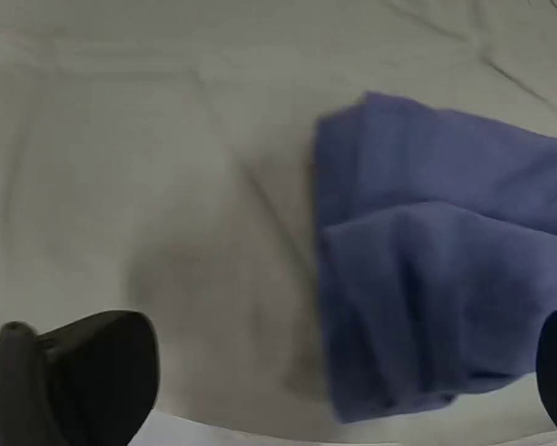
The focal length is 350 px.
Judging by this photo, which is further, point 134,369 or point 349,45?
point 349,45

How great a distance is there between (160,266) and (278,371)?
0.074 meters

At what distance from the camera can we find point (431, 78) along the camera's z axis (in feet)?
0.615

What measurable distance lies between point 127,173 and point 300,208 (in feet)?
0.331

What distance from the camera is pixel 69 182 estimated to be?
192mm

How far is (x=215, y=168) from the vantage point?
0.184 meters

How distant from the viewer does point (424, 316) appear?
11.3cm

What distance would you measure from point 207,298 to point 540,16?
1.059 ft

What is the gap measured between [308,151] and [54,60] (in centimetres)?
22.5

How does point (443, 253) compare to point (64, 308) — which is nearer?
point (443, 253)

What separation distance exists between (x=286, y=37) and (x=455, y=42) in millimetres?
119

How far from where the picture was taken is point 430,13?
206 millimetres

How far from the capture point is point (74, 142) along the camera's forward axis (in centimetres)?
20.2

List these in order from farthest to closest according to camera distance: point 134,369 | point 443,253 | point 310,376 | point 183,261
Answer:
1. point 183,261
2. point 310,376
3. point 443,253
4. point 134,369

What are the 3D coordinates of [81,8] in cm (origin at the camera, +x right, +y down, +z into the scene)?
(-19.5, -18.0, 25.4)

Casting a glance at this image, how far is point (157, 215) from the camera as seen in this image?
0.179m

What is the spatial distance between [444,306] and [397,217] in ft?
0.117

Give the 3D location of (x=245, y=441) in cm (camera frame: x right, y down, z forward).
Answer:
(-1.9, 9.9, 14.2)

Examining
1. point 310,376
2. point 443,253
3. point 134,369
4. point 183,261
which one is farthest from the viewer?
point 183,261

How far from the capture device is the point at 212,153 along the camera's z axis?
186 millimetres

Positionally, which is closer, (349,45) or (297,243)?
(297,243)

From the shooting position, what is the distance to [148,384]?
0.087m

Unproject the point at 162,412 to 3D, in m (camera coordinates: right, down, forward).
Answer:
(-0.057, 0.090, 0.149)
